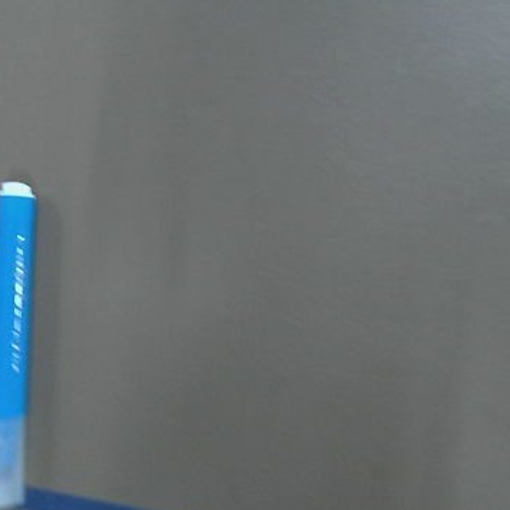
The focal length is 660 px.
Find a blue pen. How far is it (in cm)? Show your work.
Location: (9, 378)
Endpoints: (3, 509), (16, 181)
Size in the image = √((16 - 3)² + (509 - 181)²) = 328 px
Real size ≈ 13.7 cm
Distance from the camera = focal length × real size / size in the image = 660 × 13.7 / 328 = 27.6 cm
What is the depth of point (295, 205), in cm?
28.2
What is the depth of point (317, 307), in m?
0.276
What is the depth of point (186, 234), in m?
0.287
